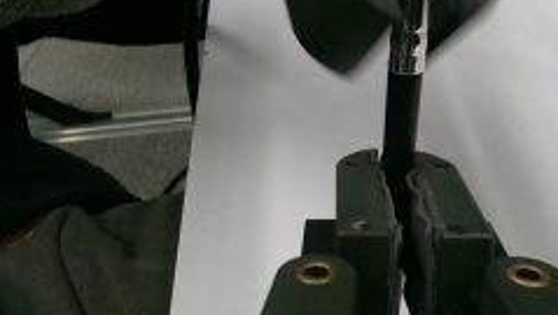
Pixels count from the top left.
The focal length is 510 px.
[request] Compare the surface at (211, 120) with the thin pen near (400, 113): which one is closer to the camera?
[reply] The thin pen near (400, 113)
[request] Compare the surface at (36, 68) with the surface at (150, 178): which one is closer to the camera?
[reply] The surface at (150, 178)
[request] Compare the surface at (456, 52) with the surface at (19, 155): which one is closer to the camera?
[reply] The surface at (456, 52)
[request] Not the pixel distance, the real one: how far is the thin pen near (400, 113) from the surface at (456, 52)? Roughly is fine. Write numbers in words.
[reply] Twenty-one centimetres
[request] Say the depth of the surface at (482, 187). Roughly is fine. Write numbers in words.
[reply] Twenty-one centimetres
